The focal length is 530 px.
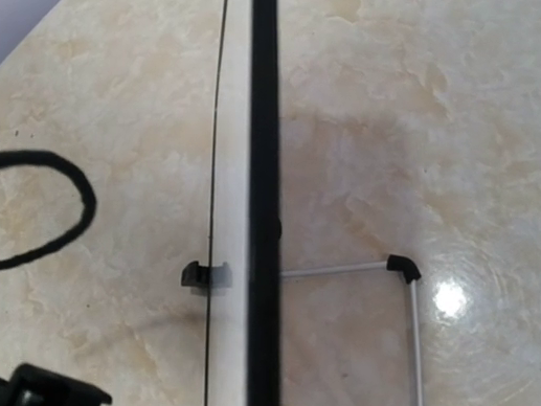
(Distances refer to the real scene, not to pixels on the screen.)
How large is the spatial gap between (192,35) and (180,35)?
1.4 centimetres

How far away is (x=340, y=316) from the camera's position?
1.204ft

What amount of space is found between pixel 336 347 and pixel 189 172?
19.6cm

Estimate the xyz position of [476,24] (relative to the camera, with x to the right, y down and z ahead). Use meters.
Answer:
(0.168, -0.145, 0.409)

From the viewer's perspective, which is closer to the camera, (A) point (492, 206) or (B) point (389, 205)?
(A) point (492, 206)

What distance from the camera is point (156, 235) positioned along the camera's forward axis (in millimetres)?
444

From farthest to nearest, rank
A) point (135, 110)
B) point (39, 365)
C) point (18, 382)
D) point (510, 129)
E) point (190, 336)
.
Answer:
point (135, 110), point (39, 365), point (190, 336), point (510, 129), point (18, 382)

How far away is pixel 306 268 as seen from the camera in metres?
0.388

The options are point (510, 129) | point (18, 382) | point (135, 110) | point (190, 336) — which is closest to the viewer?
point (18, 382)

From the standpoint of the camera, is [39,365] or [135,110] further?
[135,110]

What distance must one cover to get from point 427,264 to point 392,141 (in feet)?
0.324

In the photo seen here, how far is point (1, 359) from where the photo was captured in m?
0.459

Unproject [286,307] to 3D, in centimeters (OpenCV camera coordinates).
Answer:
(1.2, 7.6, 38.3)

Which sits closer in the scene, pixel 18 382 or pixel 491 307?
pixel 18 382

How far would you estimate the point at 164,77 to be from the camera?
50.8cm

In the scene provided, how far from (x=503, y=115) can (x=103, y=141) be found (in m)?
0.361

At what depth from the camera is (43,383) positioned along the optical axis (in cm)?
22.1

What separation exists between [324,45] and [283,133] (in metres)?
0.089

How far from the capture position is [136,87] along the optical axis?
20.35 inches

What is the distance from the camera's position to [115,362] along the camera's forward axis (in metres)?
0.415

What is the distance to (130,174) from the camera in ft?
1.573

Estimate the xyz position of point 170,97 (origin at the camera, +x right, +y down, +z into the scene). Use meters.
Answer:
(-0.095, -0.100, 0.495)

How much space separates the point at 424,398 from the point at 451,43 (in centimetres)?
27.2
